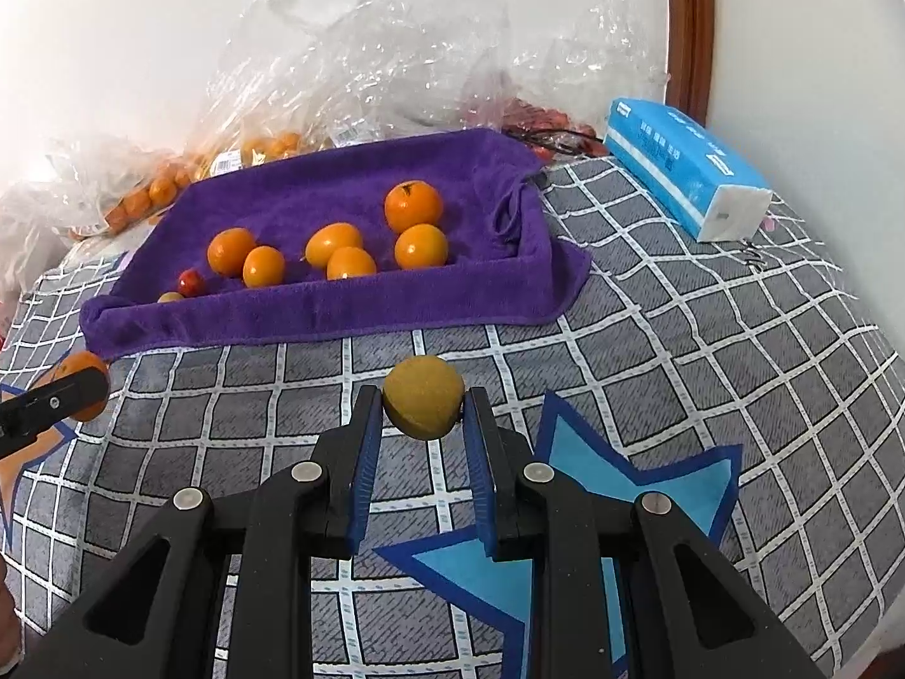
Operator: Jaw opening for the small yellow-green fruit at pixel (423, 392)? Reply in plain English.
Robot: Around 2.5 cm across.
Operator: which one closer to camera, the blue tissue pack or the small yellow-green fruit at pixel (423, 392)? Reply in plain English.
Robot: The small yellow-green fruit, I think.
